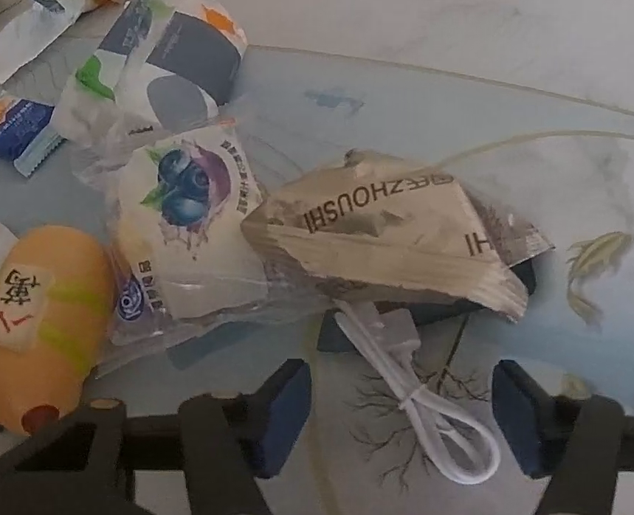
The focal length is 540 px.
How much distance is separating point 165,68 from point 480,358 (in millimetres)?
199

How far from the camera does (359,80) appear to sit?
0.29 m

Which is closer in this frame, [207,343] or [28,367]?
[28,367]

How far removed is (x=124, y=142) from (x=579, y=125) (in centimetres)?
22.2

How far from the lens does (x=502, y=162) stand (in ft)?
0.79

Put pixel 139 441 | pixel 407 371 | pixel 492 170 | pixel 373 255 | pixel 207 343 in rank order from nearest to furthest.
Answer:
1. pixel 139 441
2. pixel 373 255
3. pixel 407 371
4. pixel 207 343
5. pixel 492 170

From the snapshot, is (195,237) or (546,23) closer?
(195,237)

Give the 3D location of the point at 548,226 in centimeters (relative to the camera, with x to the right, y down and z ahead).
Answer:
(9.4, -1.2, 21.3)

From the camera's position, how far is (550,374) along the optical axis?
173mm

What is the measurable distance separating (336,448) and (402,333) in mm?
44

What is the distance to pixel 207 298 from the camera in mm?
182

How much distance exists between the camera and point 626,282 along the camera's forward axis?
0.19m

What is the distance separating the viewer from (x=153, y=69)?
0.25 meters

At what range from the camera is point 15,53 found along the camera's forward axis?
386mm

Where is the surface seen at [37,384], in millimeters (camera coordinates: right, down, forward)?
(-92, 40, 159)

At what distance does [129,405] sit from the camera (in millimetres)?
189

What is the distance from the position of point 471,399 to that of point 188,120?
17.9 cm
